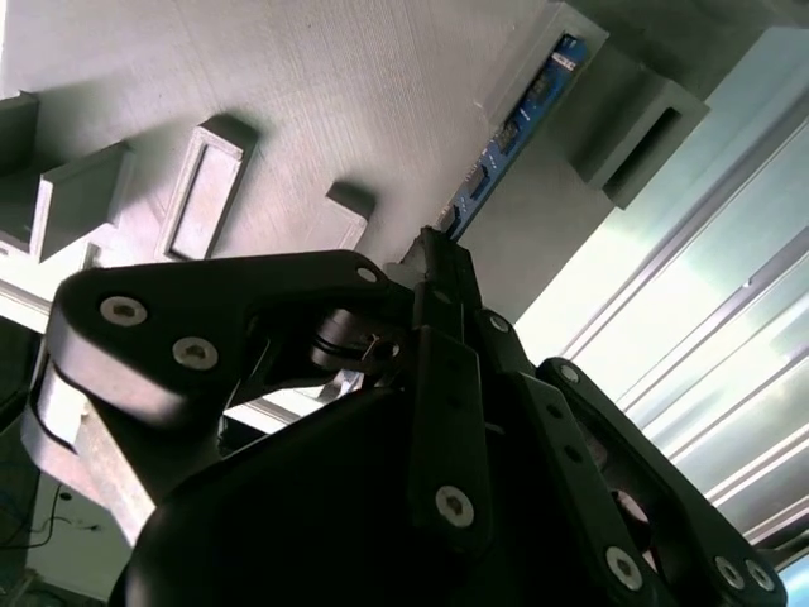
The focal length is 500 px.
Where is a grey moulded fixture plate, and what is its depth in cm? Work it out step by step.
Pixel: (223, 142)
Opposite edges: (177, 181), (232, 202)
Apparent span = sqrt((232 - 177)^2 + (202 - 181)^2) = 59 px
Actual span: about 1.9 cm
Depth = focal length * actual span / apparent span = 500 * 1.9 / 59 = 16.1 cm
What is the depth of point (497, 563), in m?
0.068
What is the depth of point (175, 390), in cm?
6.8
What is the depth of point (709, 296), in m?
0.198
